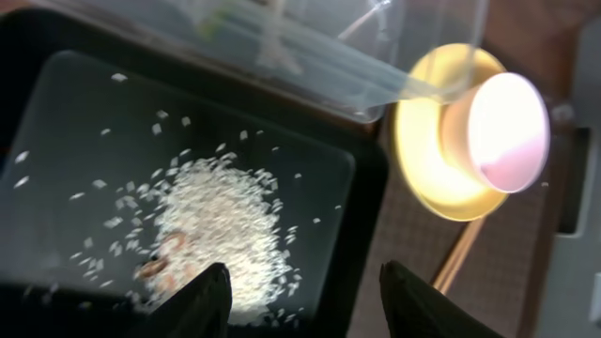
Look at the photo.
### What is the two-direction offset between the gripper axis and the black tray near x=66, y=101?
6.2 in to the left, 0.9 in up.

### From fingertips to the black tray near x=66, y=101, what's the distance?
About 8.1 in.

